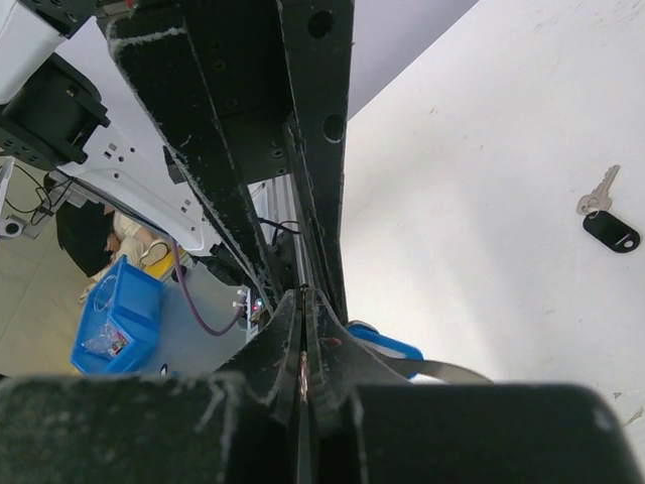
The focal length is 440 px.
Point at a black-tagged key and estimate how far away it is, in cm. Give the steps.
Location: (603, 226)
Edges: (587, 215), (635, 248)
Apparent span = √((635 - 587)² + (248 - 215)²) = 58 px
Physical span ≈ 4.5 cm
Distance from the camera = focal length · physical span / apparent span = 440 · 4.5 / 58 = 34.1 cm
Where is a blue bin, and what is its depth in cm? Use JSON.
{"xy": [122, 301], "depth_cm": 88.8}
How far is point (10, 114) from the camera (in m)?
0.39
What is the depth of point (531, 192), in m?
0.43
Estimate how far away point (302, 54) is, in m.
0.13
